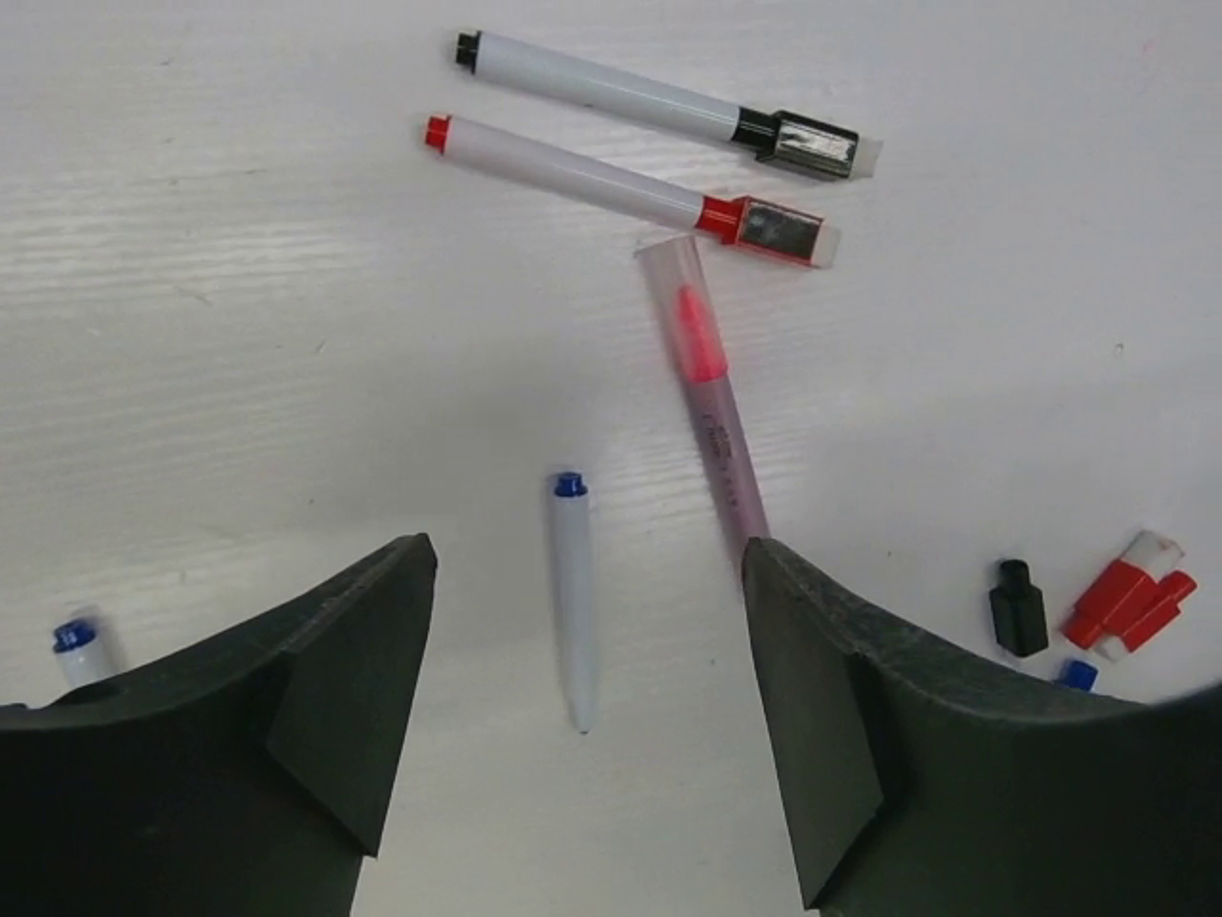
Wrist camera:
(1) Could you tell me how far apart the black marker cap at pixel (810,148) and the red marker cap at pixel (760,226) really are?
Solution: Around 0.023 metres
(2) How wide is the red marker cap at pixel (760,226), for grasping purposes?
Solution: Around 0.013 metres
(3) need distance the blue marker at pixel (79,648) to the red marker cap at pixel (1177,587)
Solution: Around 0.349 metres
